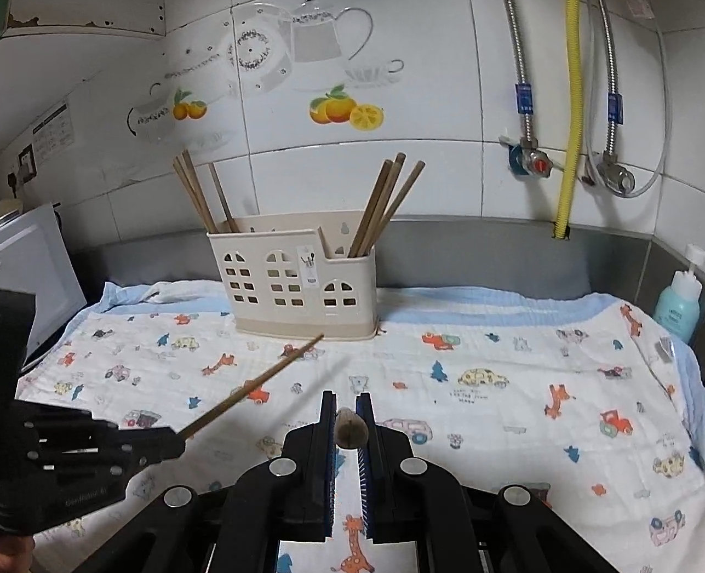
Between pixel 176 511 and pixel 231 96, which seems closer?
pixel 176 511

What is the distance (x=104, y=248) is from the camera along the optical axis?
54.7cm

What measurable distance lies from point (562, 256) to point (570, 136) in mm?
176

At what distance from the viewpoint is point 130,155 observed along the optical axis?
47.7 cm

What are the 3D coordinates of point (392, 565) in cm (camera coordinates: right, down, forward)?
(2.9, 18.6, 16.9)

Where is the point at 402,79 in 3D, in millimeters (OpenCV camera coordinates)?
(68, -275, 382)

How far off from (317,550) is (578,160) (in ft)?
1.775

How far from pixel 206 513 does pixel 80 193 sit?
2.485 feet

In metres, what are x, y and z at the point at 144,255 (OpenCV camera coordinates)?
(-0.382, -0.066, 0.537)

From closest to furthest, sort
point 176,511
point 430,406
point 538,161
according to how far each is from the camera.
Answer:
point 176,511 → point 430,406 → point 538,161

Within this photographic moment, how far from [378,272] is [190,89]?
41.4cm

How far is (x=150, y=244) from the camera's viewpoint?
525 millimetres

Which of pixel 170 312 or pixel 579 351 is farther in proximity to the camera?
pixel 170 312

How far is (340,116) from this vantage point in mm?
419

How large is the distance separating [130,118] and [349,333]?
52.7 centimetres

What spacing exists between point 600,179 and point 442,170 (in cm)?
23.0

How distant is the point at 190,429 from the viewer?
0.216 metres

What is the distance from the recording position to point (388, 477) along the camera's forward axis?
0.246 feet

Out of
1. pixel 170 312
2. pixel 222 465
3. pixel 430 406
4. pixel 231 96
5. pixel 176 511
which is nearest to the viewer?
pixel 176 511

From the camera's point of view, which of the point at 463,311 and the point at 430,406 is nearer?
the point at 430,406

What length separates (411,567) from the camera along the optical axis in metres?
0.165

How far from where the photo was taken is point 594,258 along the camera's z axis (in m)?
0.418

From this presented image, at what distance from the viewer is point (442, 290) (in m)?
0.475
